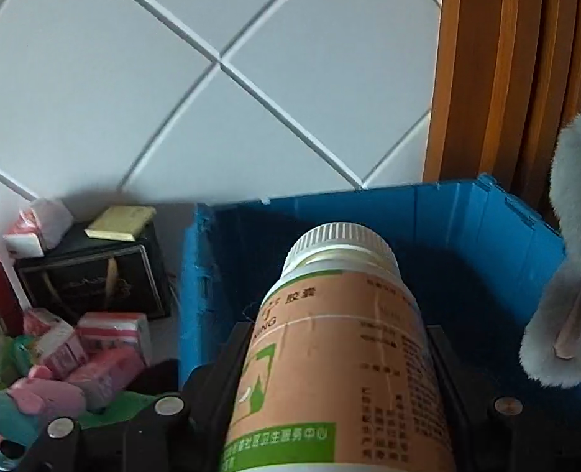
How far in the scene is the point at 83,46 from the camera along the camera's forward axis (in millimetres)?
530

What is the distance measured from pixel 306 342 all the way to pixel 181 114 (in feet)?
2.091

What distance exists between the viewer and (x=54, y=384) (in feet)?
1.303

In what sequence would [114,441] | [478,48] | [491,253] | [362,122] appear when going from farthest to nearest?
[362,122]
[478,48]
[491,253]
[114,441]

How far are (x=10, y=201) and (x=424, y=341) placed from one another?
0.803m

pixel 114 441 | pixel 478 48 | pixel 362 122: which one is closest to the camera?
pixel 114 441

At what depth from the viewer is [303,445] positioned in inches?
2.48

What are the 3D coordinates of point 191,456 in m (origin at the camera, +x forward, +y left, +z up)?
(0.069, 0.022, -0.046)

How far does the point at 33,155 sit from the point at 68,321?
0.314 metres

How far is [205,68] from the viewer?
1.995ft

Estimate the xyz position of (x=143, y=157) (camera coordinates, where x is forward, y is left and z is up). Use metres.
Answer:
(0.662, 0.276, 0.143)

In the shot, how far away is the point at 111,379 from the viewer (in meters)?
0.476

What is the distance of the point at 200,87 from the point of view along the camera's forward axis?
0.625 meters

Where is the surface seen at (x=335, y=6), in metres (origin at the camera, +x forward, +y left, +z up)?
(0.591, -0.069, 0.409)

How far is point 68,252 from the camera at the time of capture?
584 millimetres

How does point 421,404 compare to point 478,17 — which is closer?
point 421,404

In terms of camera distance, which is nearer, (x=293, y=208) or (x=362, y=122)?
(x=293, y=208)

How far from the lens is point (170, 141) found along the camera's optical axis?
0.661 metres

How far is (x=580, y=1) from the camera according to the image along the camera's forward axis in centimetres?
46.4

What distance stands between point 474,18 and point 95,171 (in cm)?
73.7

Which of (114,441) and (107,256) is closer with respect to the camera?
(114,441)

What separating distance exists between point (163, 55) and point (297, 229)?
39.4 cm

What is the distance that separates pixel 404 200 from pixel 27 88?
2.196 feet
